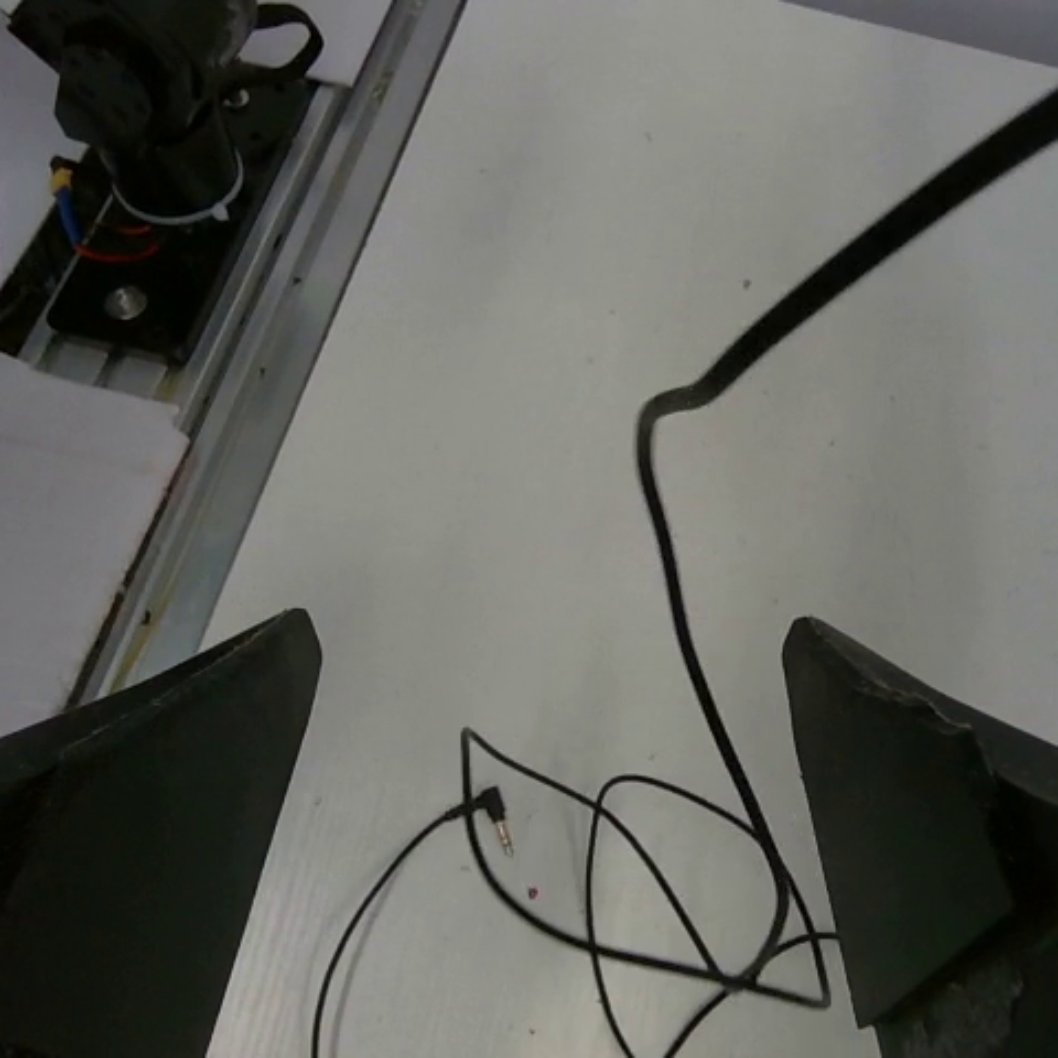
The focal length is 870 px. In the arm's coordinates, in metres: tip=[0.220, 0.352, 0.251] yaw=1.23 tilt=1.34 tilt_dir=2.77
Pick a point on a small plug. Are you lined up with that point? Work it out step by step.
Small plug: at (488, 799)
Where the gripper would land, going straight down: (493, 822)
Offset right in the image ≈ -0.002 m
Offset up in the image ≈ 0.009 m
Image right, in the arm's axes = (cos(yaw), sin(yaw)) = (cos(1.23), sin(1.23)) = (0.334, 0.942)
Image up, in the arm's axes = (-sin(yaw), cos(yaw)) = (-0.942, 0.334)
Move = offset right × image right + offset up × image up = -0.002 × (0.334, 0.942) + 0.009 × (-0.942, 0.334) = (-0.009, 0.001) m
Target = tip + move = (0.220, 0.352) + (-0.009, 0.001) = (0.211, 0.353) m
Distance to move = √((-0.009)² + 0.001²) = 0.009 m
Lined up (within 0.02 m)? 0.009 < 0.02, so yes
